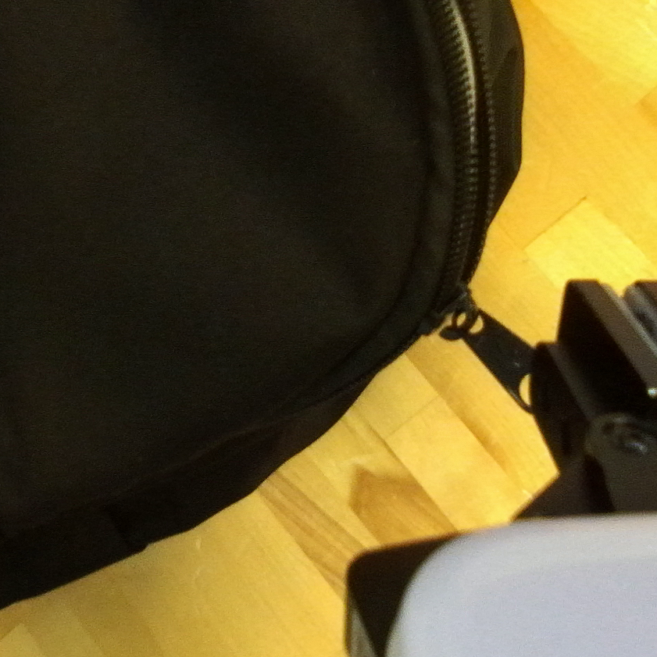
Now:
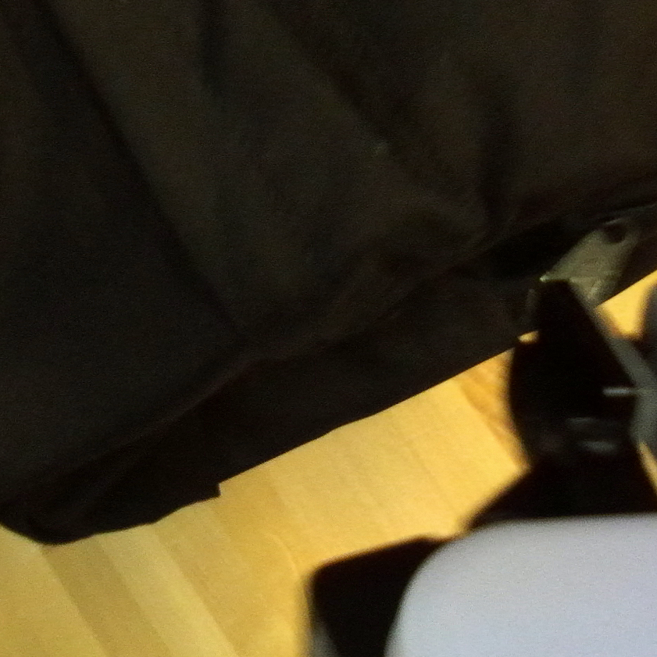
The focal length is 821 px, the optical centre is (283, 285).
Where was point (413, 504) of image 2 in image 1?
[267, 644]
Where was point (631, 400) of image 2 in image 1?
on the gripper
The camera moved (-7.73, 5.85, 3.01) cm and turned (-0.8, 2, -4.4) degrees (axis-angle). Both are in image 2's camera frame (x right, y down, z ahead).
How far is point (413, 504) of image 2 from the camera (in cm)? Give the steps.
Match in image 1: (267, 644)
Lens distortion: small
Corrected for the turn = (267, 644) rotated by (0.8, -2, 4.4) degrees = (212, 628)
Disparity in x = 212 - 413 = -201 px
Pixels from centre = 212 - 283 = -71 px
Depth = (focal length · move right - pixels from centre · move ahead) / disparity = (821 · (-7.73) - (-71) · 3.01) / (-201) = (-6346.33 - (-213.71)) / (-201) = -6132.62 / (-201) = 30.5 cm
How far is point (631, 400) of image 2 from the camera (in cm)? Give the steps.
Match in image 1: it moves with the camera, so can't triangulate
Depth ≈ 11.8 cm
